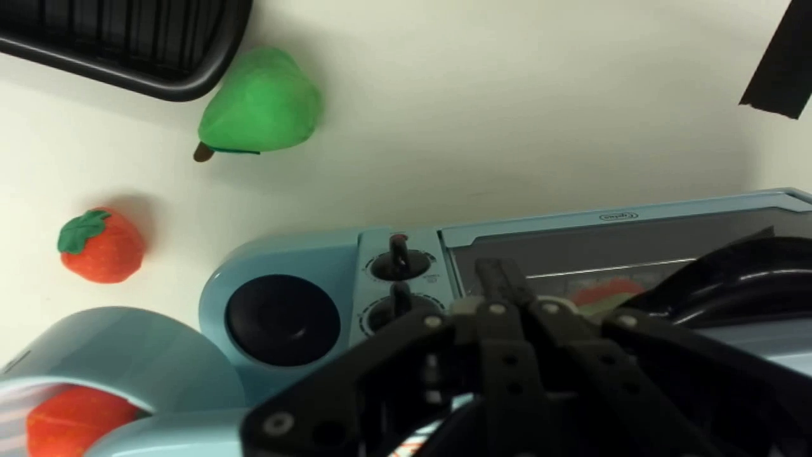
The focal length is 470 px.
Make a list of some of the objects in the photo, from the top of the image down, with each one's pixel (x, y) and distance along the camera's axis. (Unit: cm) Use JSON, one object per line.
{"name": "black plastic tray", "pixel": [170, 50], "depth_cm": 31.3}
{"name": "black tape strip", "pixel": [781, 82], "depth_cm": 33.9}
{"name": "green toy pear", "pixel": [264, 102], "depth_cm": 27.2}
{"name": "red toy strawberry", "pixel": [100, 245], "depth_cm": 32.6}
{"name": "light blue toy oven", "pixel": [277, 310], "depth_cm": 35.5}

